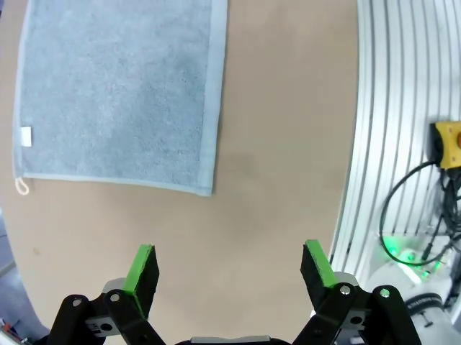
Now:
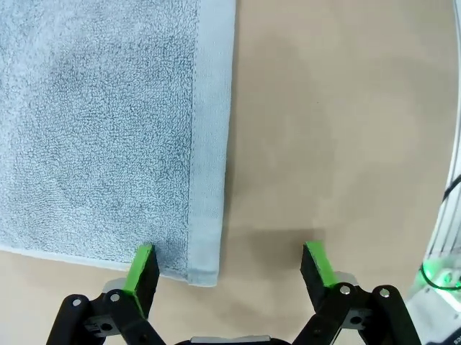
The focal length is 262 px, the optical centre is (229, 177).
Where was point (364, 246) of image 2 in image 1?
[293, 185]
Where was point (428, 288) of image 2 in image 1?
[392, 263]
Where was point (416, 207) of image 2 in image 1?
[326, 166]
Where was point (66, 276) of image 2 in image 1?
[130, 195]
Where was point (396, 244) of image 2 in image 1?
[315, 188]
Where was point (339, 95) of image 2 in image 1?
[272, 104]
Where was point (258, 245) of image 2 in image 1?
[233, 177]
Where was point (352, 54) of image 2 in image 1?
[280, 85]
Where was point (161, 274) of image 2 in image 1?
[185, 191]
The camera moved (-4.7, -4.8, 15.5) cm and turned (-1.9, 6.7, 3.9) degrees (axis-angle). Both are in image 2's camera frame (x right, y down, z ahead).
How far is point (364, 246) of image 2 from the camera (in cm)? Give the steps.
Match in image 1: (293, 185)
Lens distortion: too large to triangulate
Depth by eye ≈ 14.6 cm
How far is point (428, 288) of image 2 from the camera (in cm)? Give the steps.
Match in image 1: (392, 263)
Lens distortion: too large to triangulate
Depth by eye ≈ 30.8 cm
